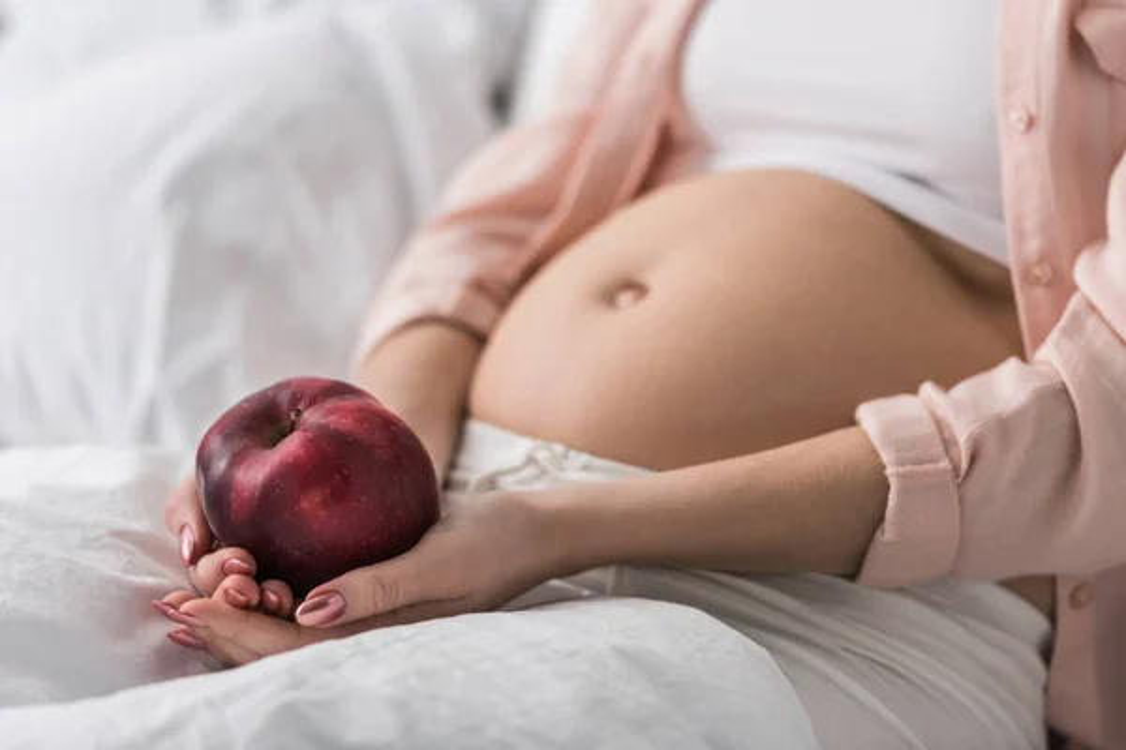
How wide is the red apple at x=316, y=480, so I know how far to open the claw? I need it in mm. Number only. 85
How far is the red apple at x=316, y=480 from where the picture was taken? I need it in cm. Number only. 72
